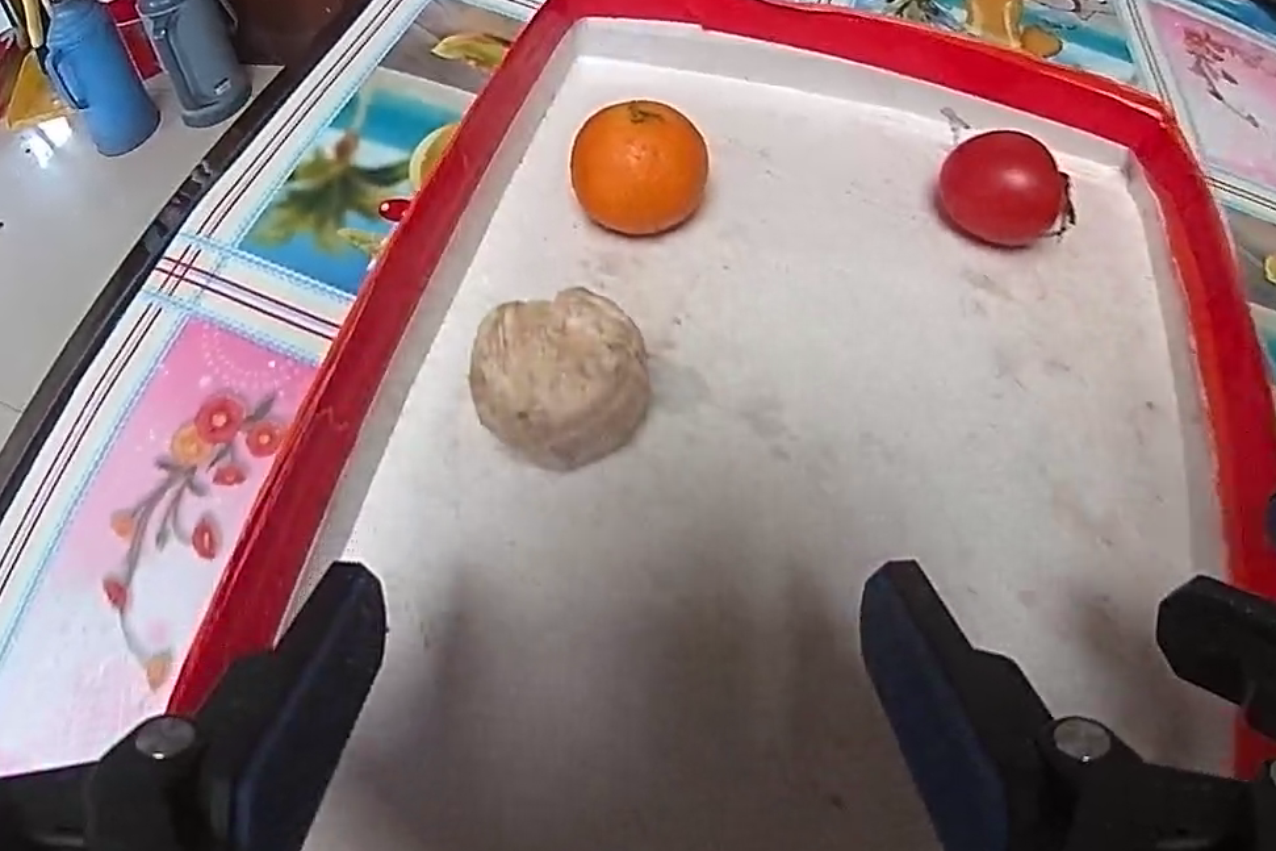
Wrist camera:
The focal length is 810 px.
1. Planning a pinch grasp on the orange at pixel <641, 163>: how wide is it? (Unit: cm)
About 3.3 cm.
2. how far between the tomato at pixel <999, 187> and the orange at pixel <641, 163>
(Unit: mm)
About 91 mm.
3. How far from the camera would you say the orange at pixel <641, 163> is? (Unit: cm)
About 18.8 cm.
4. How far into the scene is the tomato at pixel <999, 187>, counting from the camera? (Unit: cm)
About 18.6 cm.
